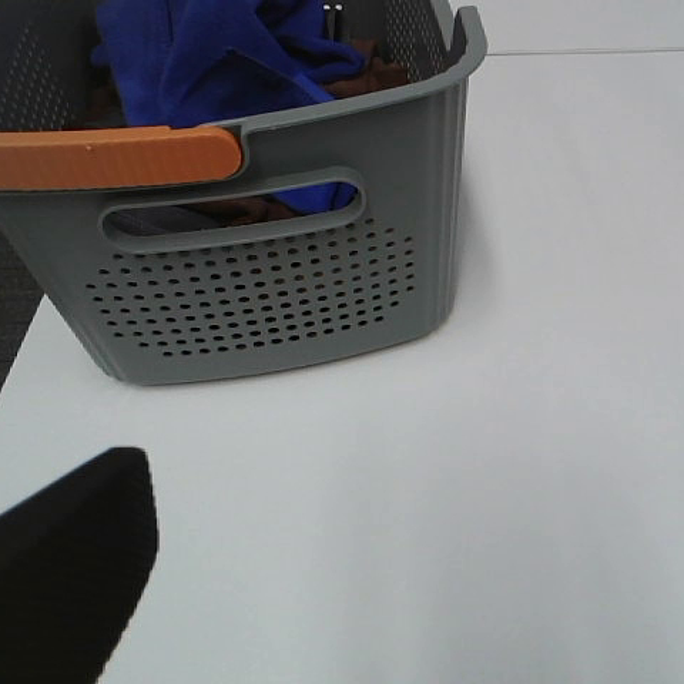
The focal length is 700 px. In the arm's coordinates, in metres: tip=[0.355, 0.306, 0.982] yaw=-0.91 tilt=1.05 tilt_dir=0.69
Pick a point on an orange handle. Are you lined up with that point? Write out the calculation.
Orange handle: pixel (113, 156)
Going straight down, the gripper lands: below the image
Offset right in the image ≈ -0.133 m
Offset up in the image ≈ 0.181 m
Image right, in the arm's axes = (cos(yaw), sin(yaw)) = (cos(-0.91), sin(-0.91)) = (0.614, -0.790)
Image up, in the arm's axes = (-sin(yaw), cos(yaw)) = (0.790, 0.614)
Move = offset right · image right + offset up · image up = -0.133 · (0.614, -0.790) + 0.181 · (0.790, 0.614) = (0.061, 0.216) m
Goal = tip + move = (0.355, 0.306) + (0.061, 0.216) = (0.416, 0.522) m
Distance to move = √(0.061² + 0.216²) = 0.224 m
Lined up (within 0.02 m)? 0.224 ≥ 0.02, so no
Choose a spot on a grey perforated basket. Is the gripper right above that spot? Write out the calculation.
Grey perforated basket: pixel (270, 285)
Going straight down, the gripper lands: below the image
Offset right in the image ≈ -0.092 m
Offset up in the image ≈ 0.197 m
Image right, in the arm's axes = (cos(yaw), sin(yaw)) = (cos(-0.91), sin(-0.91)) = (0.614, -0.790)
Image up, in the arm's axes = (-sin(yaw), cos(yaw)) = (0.790, 0.614)
Move = offset right · image right + offset up · image up = -0.092 · (0.614, -0.790) + 0.197 · (0.790, 0.614) = (0.099, 0.194) m
Goal = tip + move = (0.355, 0.306) + (0.099, 0.194) = (0.454, 0.500) m
Distance to move = √(0.099² + 0.194²) = 0.218 m
Lined up (within 0.02 m)? 0.218 ≥ 0.02, so no
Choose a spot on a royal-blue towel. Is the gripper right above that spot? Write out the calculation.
Royal-blue towel: pixel (227, 59)
Going straight down, the gripper lands: below the image
Offset right in the image ≈ -0.138 m
Offset up in the image ≈ 0.365 m
Image right, in the arm's axes = (cos(yaw), sin(yaw)) = (cos(-0.91), sin(-0.91)) = (0.614, -0.790)
Image up, in the arm's axes = (-sin(yaw), cos(yaw)) = (0.790, 0.614)
Move = offset right · image right + offset up · image up = -0.138 · (0.614, -0.790) + 0.365 · (0.790, 0.614) = (0.204, 0.333) m
Goal = tip + move = (0.355, 0.306) + (0.204, 0.333) = (0.559, 0.639) m
Distance to move = √(0.204² + 0.333²) = 0.391 m
Lined up (within 0.02 m)? 0.391 ≥ 0.02, so no
